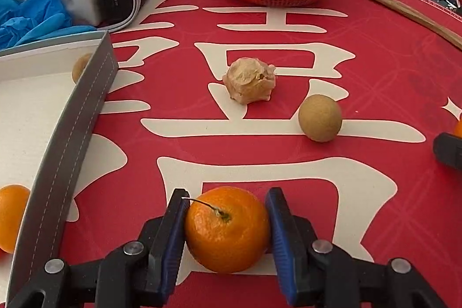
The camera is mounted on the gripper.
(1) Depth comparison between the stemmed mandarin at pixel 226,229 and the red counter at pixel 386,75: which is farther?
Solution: the red counter
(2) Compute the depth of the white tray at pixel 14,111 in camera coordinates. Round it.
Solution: 7 inches
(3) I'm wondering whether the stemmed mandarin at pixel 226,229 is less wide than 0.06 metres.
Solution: yes
